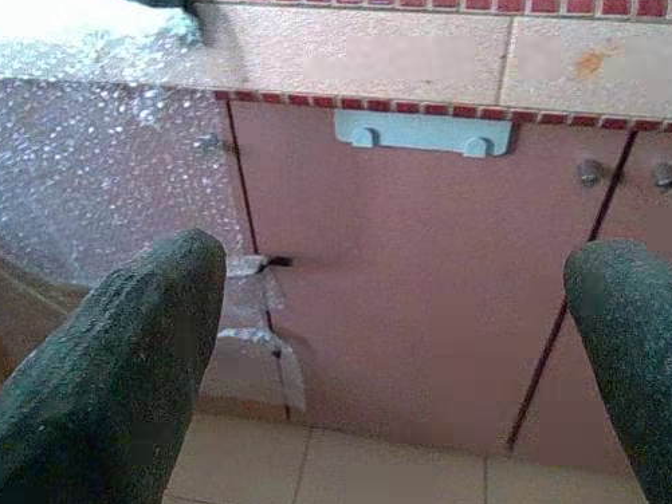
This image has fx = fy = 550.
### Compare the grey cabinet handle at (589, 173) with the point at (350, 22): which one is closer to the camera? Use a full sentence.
Of the point at (350, 22) and the grey cabinet handle at (589, 173), the one nearer the lens is the point at (350, 22).

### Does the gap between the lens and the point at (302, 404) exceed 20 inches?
Yes

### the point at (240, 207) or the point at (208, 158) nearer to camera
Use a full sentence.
In the depth comparison of the point at (240, 207) and the point at (208, 158), the closer one is the point at (208, 158).

